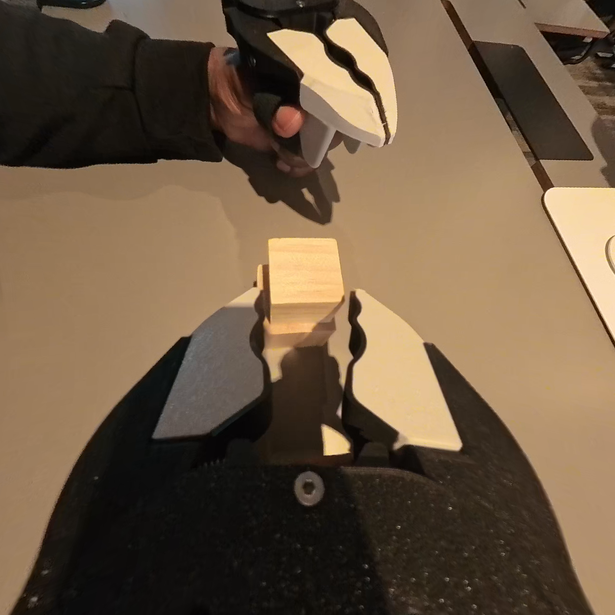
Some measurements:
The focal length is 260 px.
<question>Pixel column 65, row 178 vs pixel column 313, row 21: is the first one farther from the camera?</question>
<answer>yes</answer>
<question>How far away from the viewer does pixel column 610, row 554 sit?</question>
<answer>Roughly 191 mm from the viewpoint.</answer>
<question>Give me the depth of pixel column 548, row 406.</question>
<answer>224 mm or so.</answer>
<question>Checking: how far is pixel column 476, row 232 from my camera right now?</question>
<answer>281 mm, roughly.</answer>
<question>How far is pixel column 476, row 232 located from pixel column 65, row 178?</question>
<answer>I get 409 mm.</answer>
